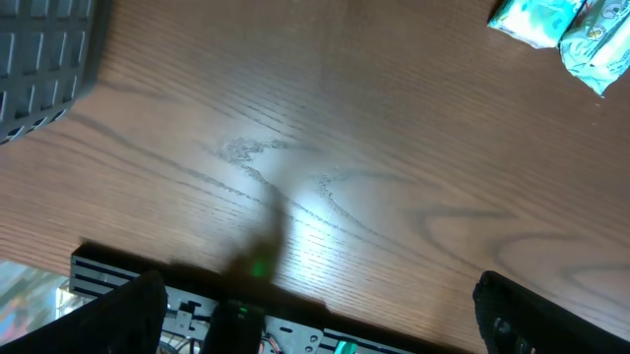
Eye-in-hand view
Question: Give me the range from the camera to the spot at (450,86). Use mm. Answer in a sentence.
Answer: From where the picture was taken, the spot at (450,86) is about 293 millimetres away.

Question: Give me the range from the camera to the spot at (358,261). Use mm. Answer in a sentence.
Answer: From where the picture was taken, the spot at (358,261) is about 372 millimetres away.

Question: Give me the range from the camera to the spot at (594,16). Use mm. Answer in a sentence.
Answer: From where the picture was taken, the spot at (594,16) is about 240 millimetres away.

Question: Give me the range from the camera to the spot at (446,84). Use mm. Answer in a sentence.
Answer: From where the picture was taken, the spot at (446,84) is about 293 millimetres away.

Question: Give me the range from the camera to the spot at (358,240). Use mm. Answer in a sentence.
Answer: From where the picture was taken, the spot at (358,240) is about 361 millimetres away.

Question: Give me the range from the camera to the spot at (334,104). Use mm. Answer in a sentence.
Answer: From where the picture was taken, the spot at (334,104) is about 304 millimetres away.

